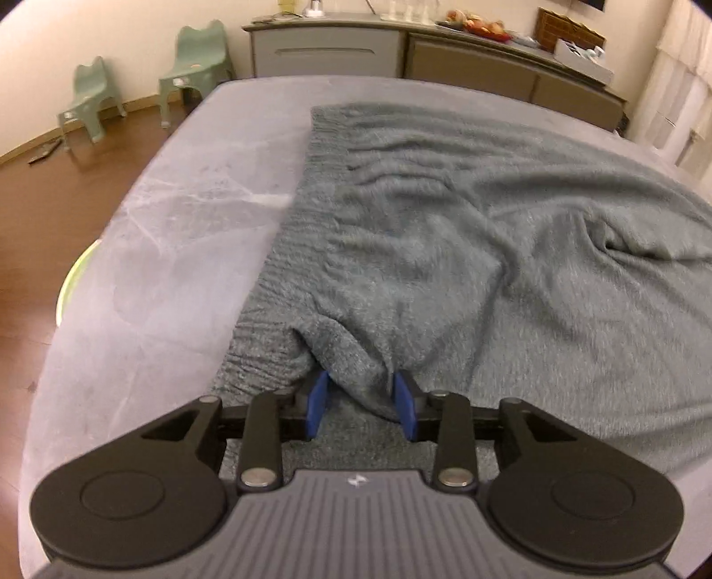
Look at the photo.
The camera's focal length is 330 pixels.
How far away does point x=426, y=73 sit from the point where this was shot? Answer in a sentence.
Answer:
The depth is 110.1 cm.
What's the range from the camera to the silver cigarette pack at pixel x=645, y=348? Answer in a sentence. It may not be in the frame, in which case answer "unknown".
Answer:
unknown
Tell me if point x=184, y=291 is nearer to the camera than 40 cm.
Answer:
yes
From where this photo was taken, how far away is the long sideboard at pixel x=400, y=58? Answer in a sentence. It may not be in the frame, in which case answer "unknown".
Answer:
It's about 107.4 cm away.
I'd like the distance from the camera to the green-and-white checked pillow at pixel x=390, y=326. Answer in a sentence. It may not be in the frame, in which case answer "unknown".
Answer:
unknown
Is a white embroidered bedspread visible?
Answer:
no
